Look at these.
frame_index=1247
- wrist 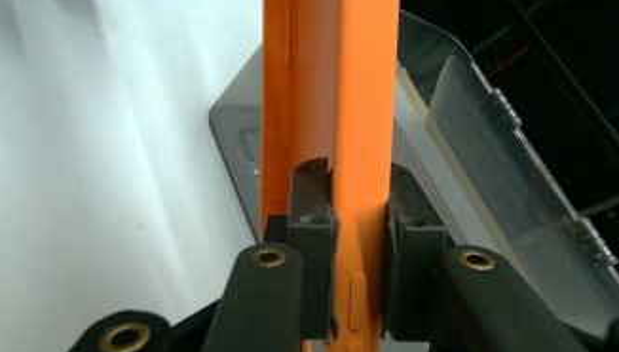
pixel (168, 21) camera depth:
25 centimeters.
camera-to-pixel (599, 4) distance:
131 centimeters.
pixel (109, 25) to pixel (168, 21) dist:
4 centimeters.
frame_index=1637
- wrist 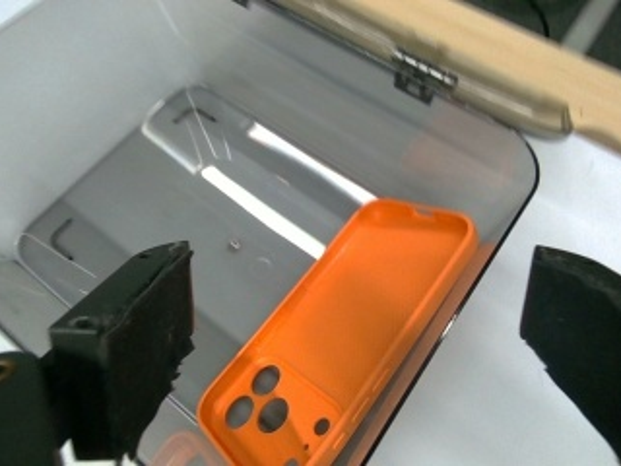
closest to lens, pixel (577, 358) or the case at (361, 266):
Pixel (577, 358).
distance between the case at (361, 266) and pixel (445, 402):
8 centimeters.
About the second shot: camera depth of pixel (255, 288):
24 centimeters.
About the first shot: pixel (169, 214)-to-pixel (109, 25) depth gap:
3 centimeters.
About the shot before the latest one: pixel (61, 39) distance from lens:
20 centimeters.
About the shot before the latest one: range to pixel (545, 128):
125 centimeters.
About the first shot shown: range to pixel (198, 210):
20 centimeters.
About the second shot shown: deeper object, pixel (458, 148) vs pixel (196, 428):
Pixel (458, 148).
